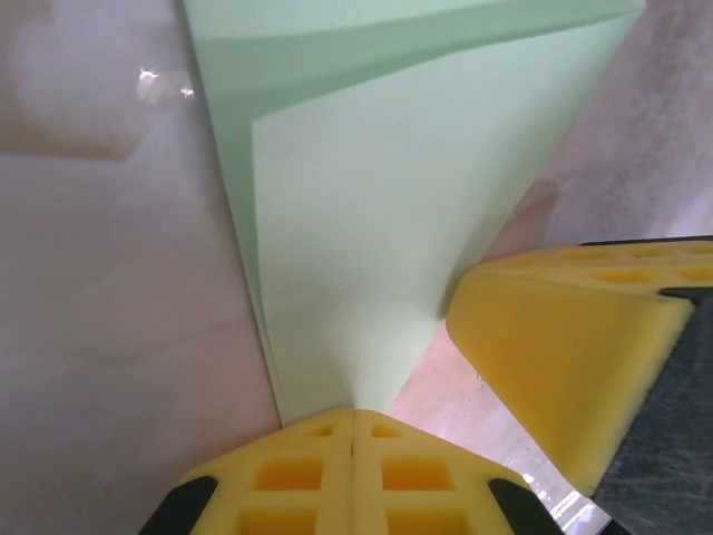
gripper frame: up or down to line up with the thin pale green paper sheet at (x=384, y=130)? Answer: Move the gripper up.
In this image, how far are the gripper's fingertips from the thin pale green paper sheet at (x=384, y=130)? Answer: Distance is 6.2 cm.
